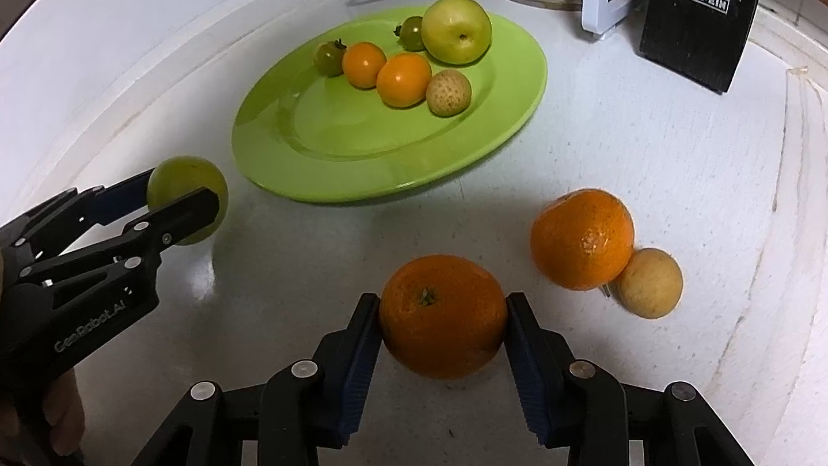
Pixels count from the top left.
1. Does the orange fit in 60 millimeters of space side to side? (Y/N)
Y
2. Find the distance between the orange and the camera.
96 millimeters
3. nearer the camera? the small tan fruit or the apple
The small tan fruit
